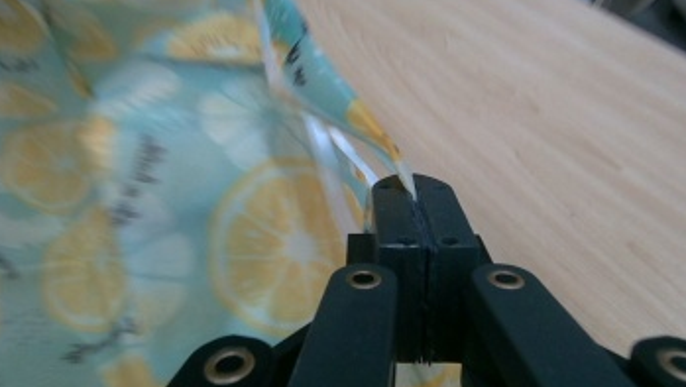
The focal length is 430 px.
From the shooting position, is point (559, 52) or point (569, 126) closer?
point (569, 126)

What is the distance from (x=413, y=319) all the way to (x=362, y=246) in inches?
0.75

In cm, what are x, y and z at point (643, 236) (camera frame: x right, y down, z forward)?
(18.7, 2.7, 25.4)

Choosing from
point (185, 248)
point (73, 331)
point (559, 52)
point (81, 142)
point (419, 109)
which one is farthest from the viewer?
point (559, 52)

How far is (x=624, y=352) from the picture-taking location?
0.694ft

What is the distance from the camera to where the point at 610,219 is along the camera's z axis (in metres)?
0.261

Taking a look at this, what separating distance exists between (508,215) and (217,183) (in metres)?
0.179

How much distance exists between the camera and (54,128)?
280 millimetres

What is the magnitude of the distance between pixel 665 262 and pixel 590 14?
28.4 cm

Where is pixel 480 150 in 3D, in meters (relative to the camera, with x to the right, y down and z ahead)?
(0.096, -0.030, 0.292)

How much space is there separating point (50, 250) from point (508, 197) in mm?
263

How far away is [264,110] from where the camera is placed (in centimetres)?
29.2

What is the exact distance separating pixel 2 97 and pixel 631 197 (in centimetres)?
41.5

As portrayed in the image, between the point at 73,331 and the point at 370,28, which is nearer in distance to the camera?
the point at 73,331

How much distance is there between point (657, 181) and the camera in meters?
0.281

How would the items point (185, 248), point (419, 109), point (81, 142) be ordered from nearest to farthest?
point (185, 248)
point (81, 142)
point (419, 109)

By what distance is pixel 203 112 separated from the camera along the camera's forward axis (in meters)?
0.292

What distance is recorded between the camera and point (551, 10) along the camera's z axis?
1.348ft

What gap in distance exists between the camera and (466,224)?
0.283ft

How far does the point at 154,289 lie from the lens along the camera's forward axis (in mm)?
224

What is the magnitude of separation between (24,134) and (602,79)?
42.9 cm

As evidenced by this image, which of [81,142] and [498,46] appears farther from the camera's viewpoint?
[498,46]

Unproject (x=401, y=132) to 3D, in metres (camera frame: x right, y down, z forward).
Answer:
(0.042, -0.043, 0.299)
